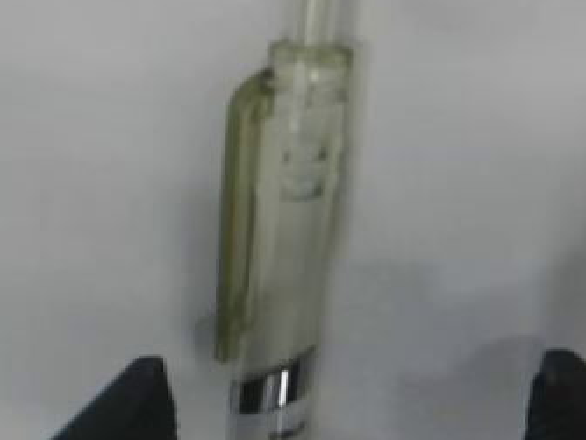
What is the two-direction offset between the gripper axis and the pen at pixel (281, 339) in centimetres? Left 0.9 centimeters; up 0.6 centimeters.
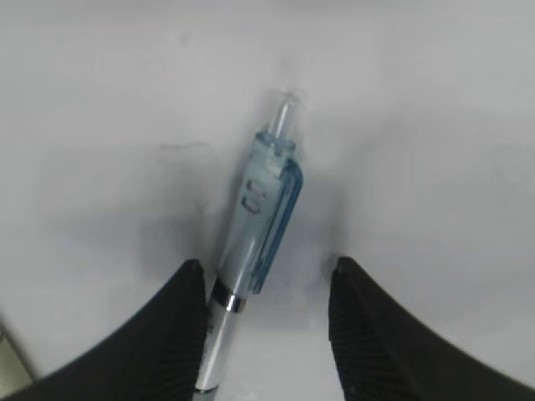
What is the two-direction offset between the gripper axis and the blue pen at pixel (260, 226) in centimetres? Left 0.1 centimeters; up 1.8 centimeters.
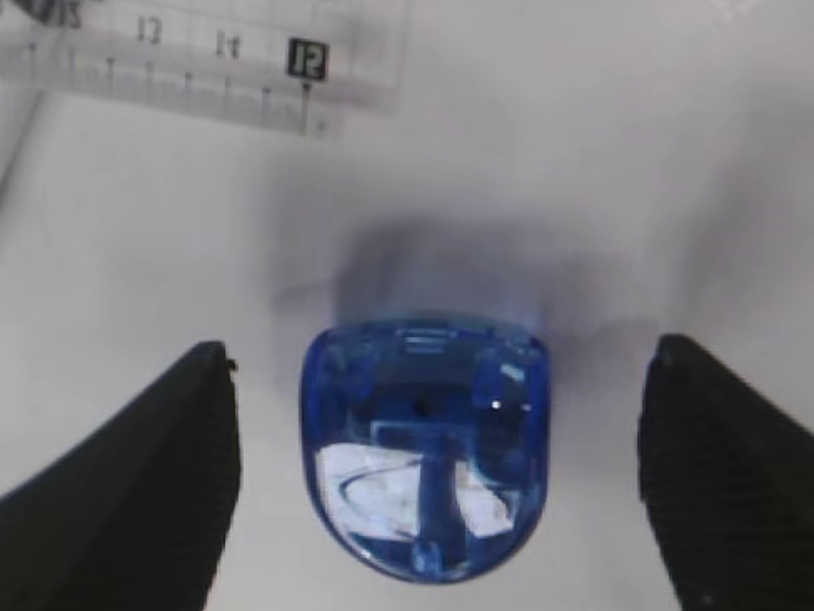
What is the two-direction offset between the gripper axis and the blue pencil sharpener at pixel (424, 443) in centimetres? Left 0.2 centimeters; down 0.9 centimeters.
